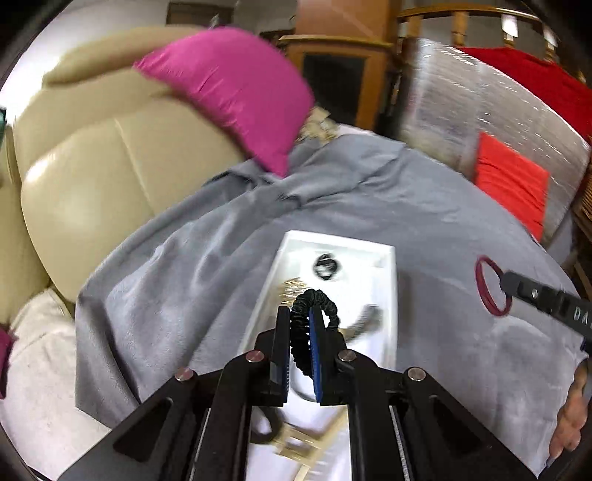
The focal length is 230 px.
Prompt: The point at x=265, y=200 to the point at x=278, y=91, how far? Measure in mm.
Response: Approx. 254 millimeters

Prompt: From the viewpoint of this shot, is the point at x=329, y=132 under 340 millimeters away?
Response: Nope

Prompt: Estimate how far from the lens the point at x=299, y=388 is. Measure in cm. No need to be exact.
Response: Approx. 19 centimeters

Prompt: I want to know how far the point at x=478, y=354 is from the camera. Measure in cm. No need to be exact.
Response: Approx. 20 centimeters

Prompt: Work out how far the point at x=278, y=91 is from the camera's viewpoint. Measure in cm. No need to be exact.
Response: Approx. 40 centimeters

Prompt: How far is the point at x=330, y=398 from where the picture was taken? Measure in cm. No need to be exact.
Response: Approx. 6 centimeters

